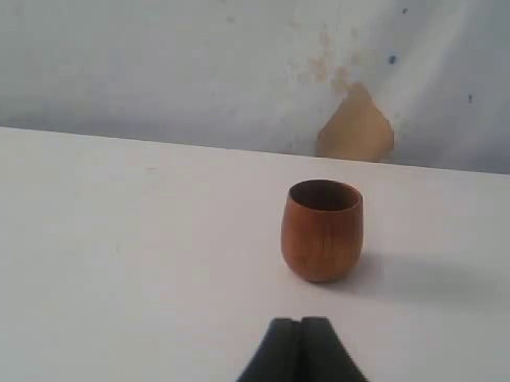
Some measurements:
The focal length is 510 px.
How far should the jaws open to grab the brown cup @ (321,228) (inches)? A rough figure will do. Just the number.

3

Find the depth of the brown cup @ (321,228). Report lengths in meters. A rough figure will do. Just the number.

0.42

